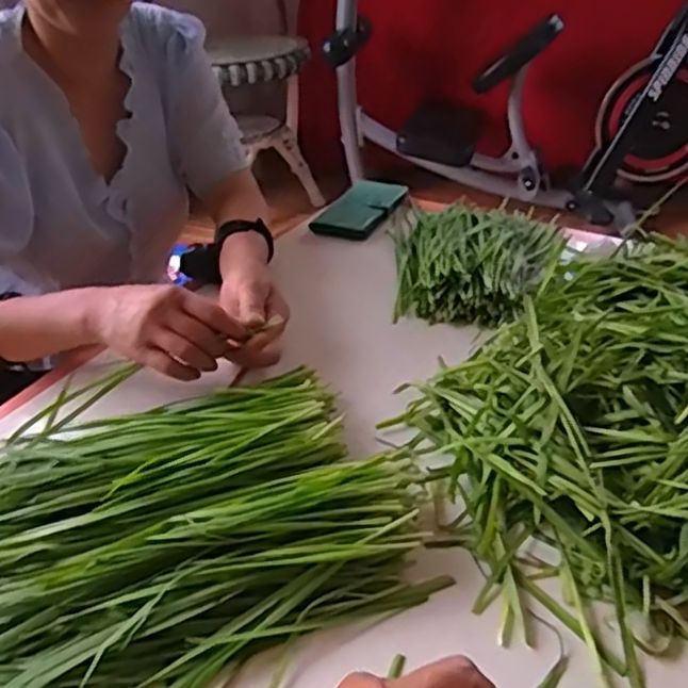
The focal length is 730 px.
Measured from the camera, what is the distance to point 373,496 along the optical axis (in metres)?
0.498

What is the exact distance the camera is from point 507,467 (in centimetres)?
52.2

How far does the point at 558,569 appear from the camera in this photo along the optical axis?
0.483 m

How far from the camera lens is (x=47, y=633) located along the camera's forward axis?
1.450 feet

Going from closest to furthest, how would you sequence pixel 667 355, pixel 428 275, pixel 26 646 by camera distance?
1. pixel 26 646
2. pixel 667 355
3. pixel 428 275

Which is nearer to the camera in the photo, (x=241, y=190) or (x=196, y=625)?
(x=196, y=625)

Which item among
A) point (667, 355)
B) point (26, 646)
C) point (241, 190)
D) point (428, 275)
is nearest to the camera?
point (26, 646)

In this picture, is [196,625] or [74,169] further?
[74,169]

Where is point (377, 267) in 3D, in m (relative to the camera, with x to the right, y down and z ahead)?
(0.039, -0.089, 0.850)

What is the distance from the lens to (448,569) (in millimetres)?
485

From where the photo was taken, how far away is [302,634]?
1.460ft

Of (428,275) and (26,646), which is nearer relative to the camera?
(26,646)

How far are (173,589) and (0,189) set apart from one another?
51.2 cm

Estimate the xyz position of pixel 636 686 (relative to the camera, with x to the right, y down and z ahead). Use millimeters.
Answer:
(168, 196, 417)

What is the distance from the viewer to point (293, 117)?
2.726 metres

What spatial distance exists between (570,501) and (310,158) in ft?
8.167

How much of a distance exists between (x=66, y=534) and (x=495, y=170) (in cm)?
234.2

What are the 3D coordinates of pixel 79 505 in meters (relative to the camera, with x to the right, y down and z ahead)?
(-0.188, 0.115, 0.518)

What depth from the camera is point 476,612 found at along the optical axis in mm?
460

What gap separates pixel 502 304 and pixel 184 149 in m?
0.462

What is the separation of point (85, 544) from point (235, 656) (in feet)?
0.448

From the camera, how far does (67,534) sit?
19.80 inches

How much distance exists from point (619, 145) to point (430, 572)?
7.831 ft
